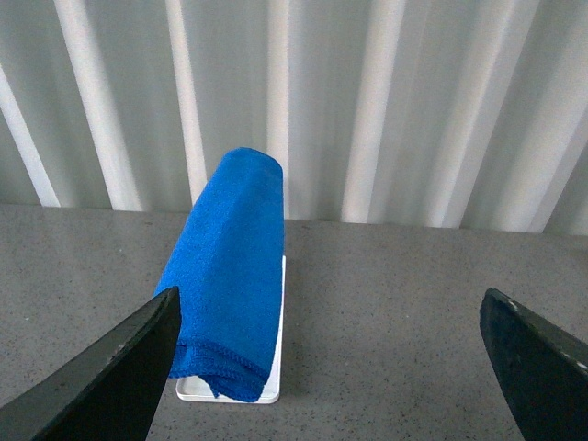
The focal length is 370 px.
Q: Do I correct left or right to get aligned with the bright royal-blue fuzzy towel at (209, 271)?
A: left
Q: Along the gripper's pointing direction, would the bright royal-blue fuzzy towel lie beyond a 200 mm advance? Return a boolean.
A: false
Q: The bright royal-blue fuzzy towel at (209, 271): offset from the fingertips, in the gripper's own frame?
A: left: 73 mm, then down: 100 mm, then forward: 147 mm
